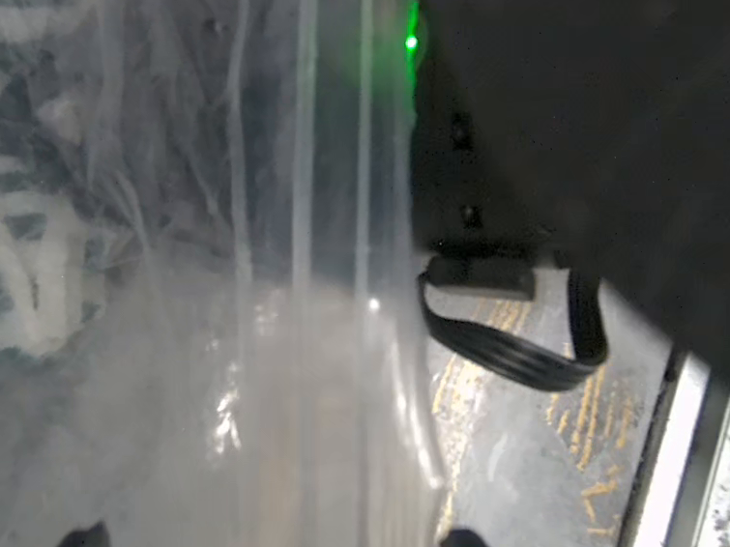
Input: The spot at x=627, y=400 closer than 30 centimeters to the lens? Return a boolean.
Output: true
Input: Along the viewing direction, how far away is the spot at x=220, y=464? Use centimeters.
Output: 20 centimeters
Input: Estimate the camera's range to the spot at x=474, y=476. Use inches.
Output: 8 inches
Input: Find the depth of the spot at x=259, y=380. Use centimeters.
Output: 20 centimeters
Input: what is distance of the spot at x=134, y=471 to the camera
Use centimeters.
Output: 19 centimeters
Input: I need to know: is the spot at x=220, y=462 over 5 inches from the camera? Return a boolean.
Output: true
